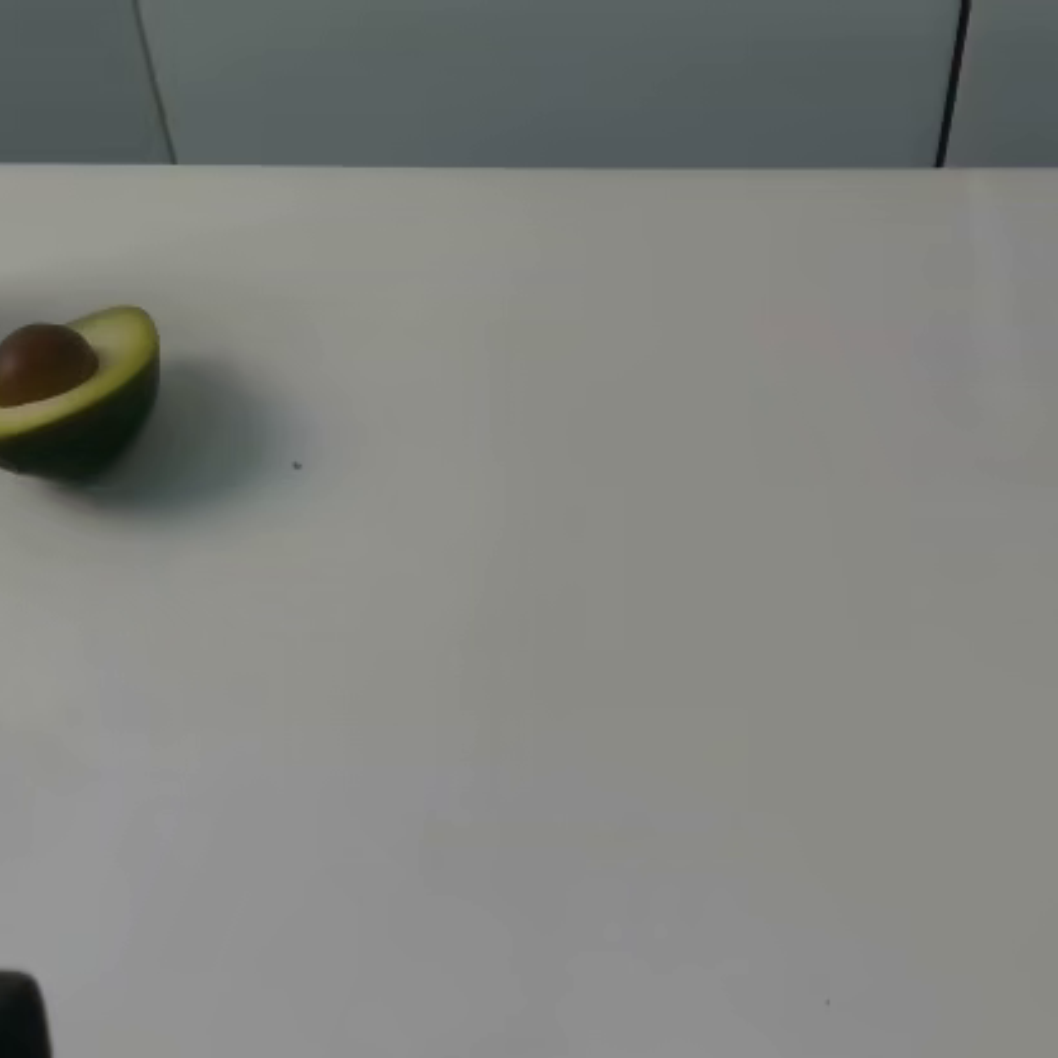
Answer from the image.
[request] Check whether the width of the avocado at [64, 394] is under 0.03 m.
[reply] Nope.
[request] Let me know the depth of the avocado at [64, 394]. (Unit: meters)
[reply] Around 0.457 m.
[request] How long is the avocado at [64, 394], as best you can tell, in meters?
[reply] Around 0.066 m.
